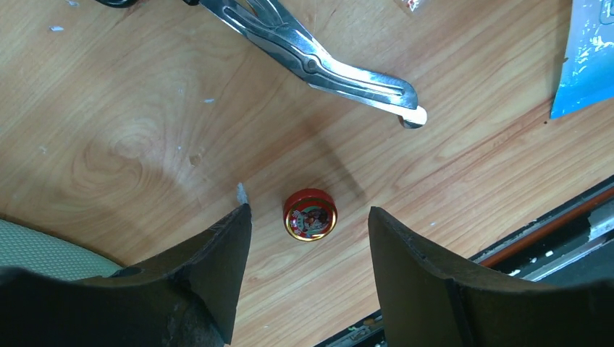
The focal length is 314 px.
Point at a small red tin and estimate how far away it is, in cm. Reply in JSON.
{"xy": [309, 215], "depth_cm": 14.6}
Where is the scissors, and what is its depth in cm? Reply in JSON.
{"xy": [318, 61], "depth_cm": 11.9}
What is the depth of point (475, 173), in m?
0.16
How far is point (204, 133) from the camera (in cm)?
13.1
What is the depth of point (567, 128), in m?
0.15
